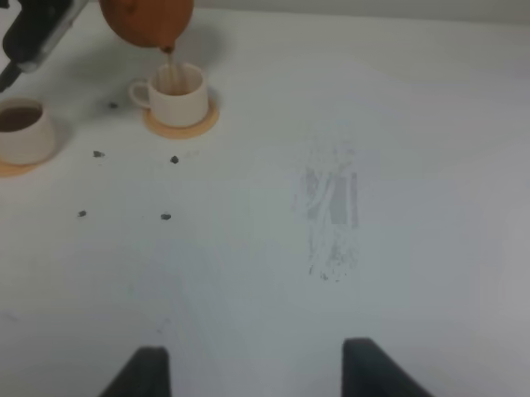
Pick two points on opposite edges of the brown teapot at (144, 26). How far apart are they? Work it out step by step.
Physical size ≈ 6.2 cm
Edges: (110, 26), (186, 26)
Size in the image = 186 − 110 = 76 px
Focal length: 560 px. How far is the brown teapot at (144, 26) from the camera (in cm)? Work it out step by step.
Distance from the camera = focal length × physical size ÷ size in the image = 560 × 6.2 ÷ 76 = 45.7 cm
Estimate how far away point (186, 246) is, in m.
0.437
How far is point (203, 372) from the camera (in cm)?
36.3
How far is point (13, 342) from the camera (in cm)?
38.3
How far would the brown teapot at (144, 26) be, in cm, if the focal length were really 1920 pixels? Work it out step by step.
Distance from the camera = focal length × physical size ÷ size in the image = 1920 × 6.2 ÷ 76 = 156.6 cm
